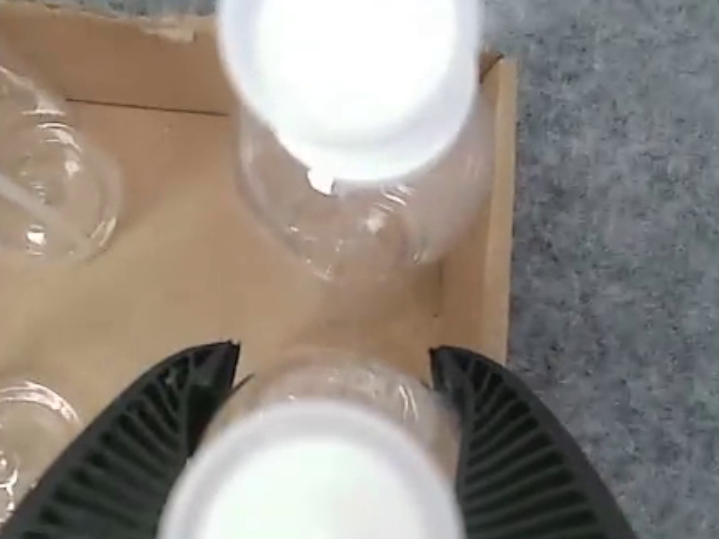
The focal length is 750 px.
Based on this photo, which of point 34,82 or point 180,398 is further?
point 34,82

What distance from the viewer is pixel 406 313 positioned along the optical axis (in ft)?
0.756

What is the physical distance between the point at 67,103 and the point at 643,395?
0.201 metres

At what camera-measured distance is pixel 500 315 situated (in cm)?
17.8

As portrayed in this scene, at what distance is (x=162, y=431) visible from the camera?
0.109m

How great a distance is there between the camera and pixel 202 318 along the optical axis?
22.8 cm

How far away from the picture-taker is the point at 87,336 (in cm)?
22.6

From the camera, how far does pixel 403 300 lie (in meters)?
0.231

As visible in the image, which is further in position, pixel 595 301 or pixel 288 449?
pixel 595 301

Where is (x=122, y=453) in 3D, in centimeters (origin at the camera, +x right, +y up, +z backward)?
(-3.2, -2.5, -10.3)

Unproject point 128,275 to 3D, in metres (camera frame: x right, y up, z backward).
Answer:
(-0.070, -0.002, -0.229)

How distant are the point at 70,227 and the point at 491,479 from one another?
167 mm

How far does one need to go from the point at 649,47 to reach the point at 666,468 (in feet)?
0.449

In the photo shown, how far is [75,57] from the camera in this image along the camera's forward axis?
0.209 m

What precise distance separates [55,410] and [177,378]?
121 mm

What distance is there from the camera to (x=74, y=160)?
22.6 centimetres

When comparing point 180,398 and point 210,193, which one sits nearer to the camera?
point 180,398
